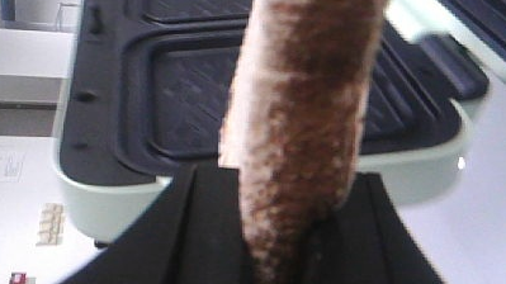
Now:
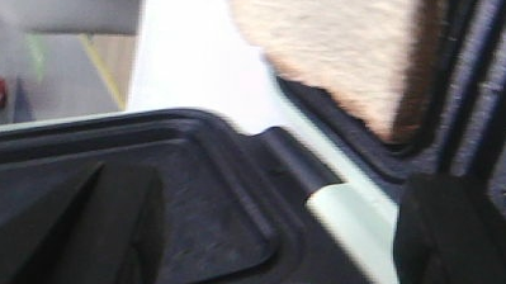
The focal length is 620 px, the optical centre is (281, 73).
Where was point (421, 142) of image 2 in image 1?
out of view
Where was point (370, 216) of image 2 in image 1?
out of view
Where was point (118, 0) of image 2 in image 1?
out of view
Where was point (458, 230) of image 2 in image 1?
on the gripper
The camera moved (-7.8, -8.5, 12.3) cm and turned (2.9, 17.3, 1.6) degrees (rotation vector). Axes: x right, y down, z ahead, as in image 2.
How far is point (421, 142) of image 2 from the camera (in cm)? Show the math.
Match in image 1: out of view, so can't triangulate
Depth ≈ 23.2 cm
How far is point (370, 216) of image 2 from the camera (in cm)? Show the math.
Match in image 1: out of view, so can't triangulate
Depth ≈ 24.4 cm
